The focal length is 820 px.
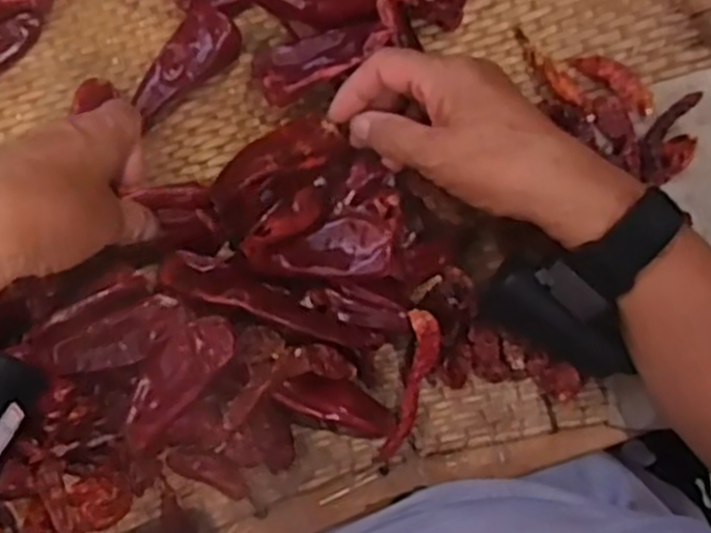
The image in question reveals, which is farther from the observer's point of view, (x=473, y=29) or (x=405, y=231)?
(x=473, y=29)

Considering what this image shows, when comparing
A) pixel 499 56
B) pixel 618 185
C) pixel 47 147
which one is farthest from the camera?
pixel 499 56

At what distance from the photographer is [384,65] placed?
0.421 m

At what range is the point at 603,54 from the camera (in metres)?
0.482

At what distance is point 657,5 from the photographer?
1.530 feet

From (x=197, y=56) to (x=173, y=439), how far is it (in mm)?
209

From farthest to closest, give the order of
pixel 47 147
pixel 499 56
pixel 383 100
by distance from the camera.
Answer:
pixel 499 56, pixel 383 100, pixel 47 147

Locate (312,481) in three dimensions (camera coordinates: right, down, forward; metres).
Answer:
(-0.021, 0.104, 0.397)

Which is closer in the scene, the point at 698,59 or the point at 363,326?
the point at 363,326

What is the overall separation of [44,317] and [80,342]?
21mm

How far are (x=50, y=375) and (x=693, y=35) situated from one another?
0.379 metres

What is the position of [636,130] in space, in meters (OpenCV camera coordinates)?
(0.157, -0.076, 0.471)

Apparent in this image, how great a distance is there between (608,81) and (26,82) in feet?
1.098

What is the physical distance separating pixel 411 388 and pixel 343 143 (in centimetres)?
14.1

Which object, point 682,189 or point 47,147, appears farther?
point 682,189

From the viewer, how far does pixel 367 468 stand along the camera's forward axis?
0.401 metres

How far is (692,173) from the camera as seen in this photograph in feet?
1.512

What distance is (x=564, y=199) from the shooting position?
0.381 metres

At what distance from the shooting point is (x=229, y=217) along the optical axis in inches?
16.10

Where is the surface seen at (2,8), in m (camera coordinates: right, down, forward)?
(-0.201, -0.147, 0.459)

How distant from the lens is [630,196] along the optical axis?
0.378 meters

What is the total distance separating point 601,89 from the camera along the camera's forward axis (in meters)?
0.478

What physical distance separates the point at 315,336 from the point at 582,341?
0.129 m
